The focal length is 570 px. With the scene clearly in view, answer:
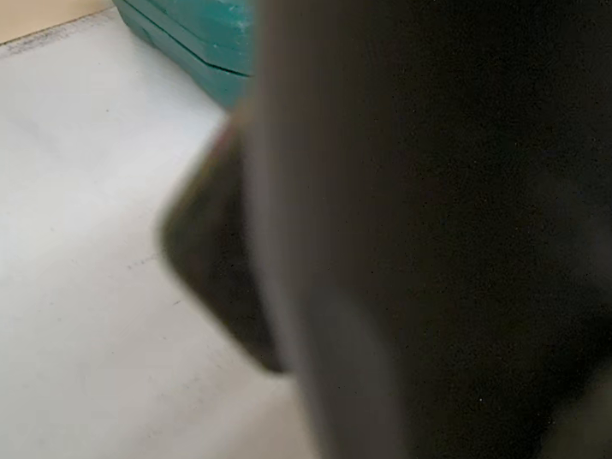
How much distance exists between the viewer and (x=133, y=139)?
34.6 cm

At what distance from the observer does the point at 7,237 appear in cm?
29.6

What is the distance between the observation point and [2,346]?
0.247 meters

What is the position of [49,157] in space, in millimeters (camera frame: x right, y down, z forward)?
(-116, -30, 343)

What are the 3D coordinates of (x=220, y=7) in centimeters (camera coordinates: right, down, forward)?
(-3.4, -9.8, 32.0)

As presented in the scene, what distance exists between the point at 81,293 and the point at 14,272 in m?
0.033

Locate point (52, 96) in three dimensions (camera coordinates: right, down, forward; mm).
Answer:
(-129, -66, 395)

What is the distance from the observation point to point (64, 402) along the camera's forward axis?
220mm

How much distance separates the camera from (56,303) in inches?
10.18

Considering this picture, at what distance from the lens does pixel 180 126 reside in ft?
1.148

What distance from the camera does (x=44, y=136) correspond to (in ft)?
1.180

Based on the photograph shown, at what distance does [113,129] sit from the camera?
357 millimetres

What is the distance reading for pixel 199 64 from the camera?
0.351m
